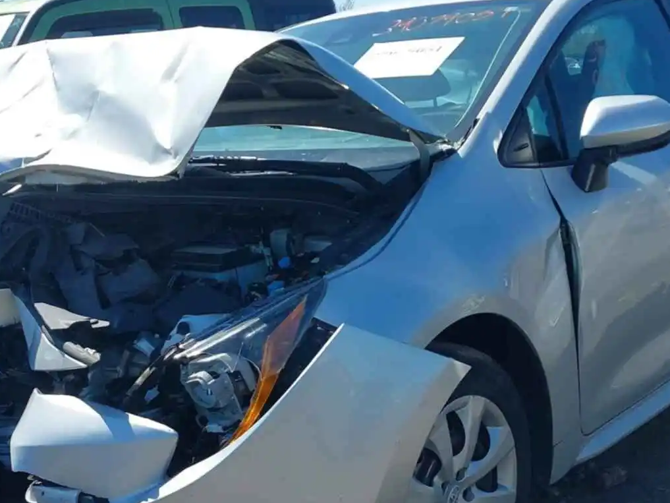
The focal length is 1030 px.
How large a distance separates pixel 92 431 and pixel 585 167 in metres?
1.83

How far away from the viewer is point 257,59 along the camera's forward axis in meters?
2.70

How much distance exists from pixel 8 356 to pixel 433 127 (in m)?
1.39

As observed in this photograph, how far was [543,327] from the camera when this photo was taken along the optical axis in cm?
304

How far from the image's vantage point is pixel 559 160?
10.8ft

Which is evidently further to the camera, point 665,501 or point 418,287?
point 665,501

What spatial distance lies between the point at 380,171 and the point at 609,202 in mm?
813

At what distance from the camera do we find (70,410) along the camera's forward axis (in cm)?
225

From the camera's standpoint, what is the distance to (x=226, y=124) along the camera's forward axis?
3.77 m

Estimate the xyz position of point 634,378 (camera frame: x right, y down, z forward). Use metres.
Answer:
(1.02, 0.43, 3.53)

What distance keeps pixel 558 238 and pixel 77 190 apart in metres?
1.49

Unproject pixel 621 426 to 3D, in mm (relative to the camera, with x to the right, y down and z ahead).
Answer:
(963, 588, 3481)

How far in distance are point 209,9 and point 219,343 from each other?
5.82 meters

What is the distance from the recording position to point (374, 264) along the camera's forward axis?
262cm

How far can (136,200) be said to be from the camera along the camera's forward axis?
3.17 m

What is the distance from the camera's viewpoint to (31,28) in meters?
6.75

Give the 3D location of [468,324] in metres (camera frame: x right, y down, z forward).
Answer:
(0.37, 0.20, 2.87)

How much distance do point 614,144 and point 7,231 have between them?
6.11ft

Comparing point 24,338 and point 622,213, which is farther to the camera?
point 622,213

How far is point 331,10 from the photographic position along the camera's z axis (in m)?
8.65
